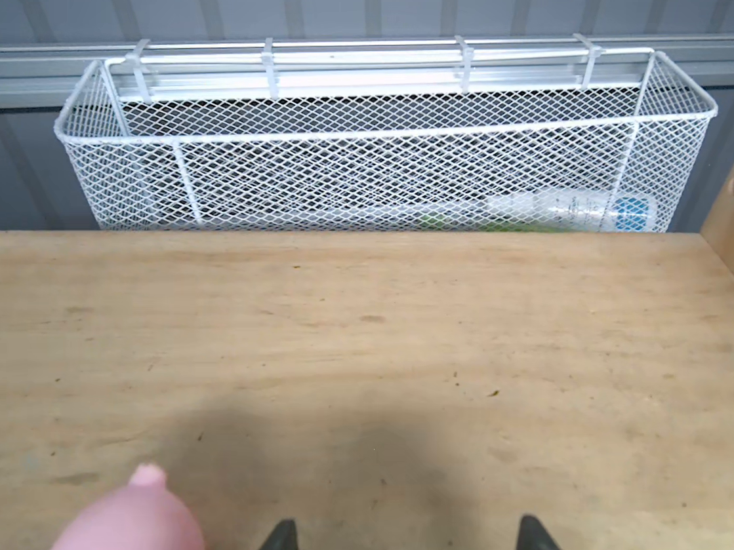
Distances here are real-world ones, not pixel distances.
Q: From the spot at pixel [597, 381], how far is the spot at pixel [145, 486]? Roughly is fine. Reply in plain English.
A: Straight-line distance, the spot at pixel [597, 381] to the spot at pixel [145, 486]: 13 centimeters.
Q: Less than 12 centimeters between the lens and the spot at pixel [381, 173]? Answer yes or no.
A: no
Q: Camera distance of the spot at pixel [597, 381]? Roughly is fine. Use a full sentence.
A: In this image, the depth of the spot at pixel [597, 381] is roughly 14 centimeters.
Q: What's the range from the camera to the spot at pixel [555, 94]? Roughly is fine. Use a full sentence.
A: The z-distance from the camera to the spot at pixel [555, 94] is 34 centimeters.
Q: Okay, the spot at pixel [157, 477] versus the spot at pixel [32, 332]: which one's closer to the camera? Use a full sentence.
A: Of the two, the spot at pixel [157, 477] and the spot at pixel [32, 332], the one nearest the camera is the spot at pixel [157, 477].
Q: What depth would a depth sensor at the camera report for the spot at pixel [640, 378]? Roughly is fine. Tell me briefly.
A: The depth of the spot at pixel [640, 378] is 14 centimeters.
